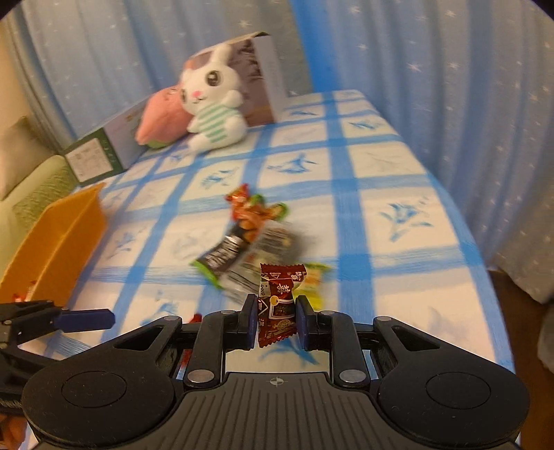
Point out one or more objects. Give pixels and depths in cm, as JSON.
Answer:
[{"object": "dark red candy", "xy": [279, 301], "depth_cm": 13.7}, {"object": "orange bin", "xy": [66, 235], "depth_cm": 26.4}]

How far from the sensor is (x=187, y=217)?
31.8 cm

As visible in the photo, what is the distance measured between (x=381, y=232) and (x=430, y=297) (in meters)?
0.08

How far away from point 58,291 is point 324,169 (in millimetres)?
390

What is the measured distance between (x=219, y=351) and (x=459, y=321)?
17.3 cm

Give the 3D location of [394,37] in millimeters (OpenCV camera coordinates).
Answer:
(269, -457, 406)

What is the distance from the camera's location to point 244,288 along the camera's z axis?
0.654 feet

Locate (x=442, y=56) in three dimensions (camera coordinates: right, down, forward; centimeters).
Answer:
(37.2, -40.8, 37.8)

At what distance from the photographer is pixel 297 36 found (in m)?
0.49

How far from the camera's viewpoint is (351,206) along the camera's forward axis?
25.9 centimetres

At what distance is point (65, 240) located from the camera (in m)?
0.26

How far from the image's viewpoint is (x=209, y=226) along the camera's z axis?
29.4 centimetres

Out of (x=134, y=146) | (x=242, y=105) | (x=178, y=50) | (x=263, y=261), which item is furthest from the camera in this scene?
(x=178, y=50)

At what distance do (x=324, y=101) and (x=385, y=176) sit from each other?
1.082 feet

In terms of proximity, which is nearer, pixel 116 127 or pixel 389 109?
pixel 116 127

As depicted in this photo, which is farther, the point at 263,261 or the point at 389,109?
the point at 389,109

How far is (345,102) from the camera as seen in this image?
48.4 cm

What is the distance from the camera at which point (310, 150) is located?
0.35 metres
